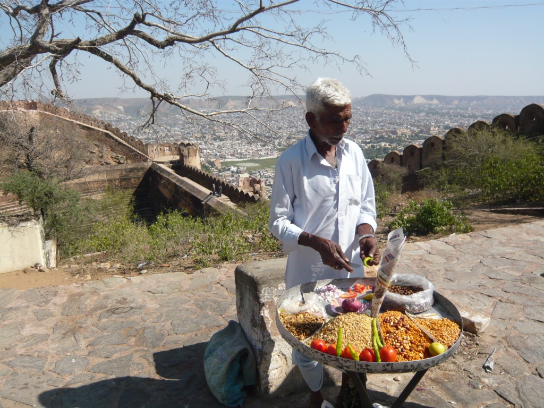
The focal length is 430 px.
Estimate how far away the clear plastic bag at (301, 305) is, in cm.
202.5
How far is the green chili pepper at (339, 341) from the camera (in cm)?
166.3
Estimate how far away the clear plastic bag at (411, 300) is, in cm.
199.7
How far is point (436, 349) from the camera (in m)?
1.606
